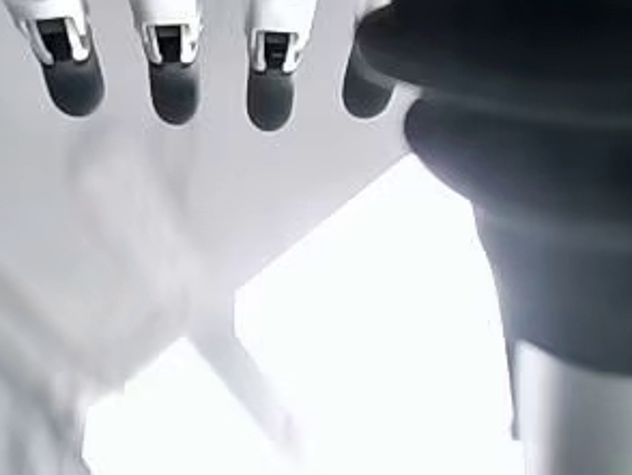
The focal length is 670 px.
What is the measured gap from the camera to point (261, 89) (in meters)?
0.201

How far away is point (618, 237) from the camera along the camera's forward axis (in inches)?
2.42

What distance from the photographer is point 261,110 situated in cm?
20.8

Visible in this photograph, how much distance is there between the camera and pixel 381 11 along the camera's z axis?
68 millimetres

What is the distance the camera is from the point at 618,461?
81 mm

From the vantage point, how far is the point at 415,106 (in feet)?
0.233

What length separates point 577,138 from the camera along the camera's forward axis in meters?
0.060

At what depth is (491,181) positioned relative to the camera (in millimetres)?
65

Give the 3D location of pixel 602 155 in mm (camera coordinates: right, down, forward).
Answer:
(24, -7, 59)

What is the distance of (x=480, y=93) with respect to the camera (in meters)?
0.061
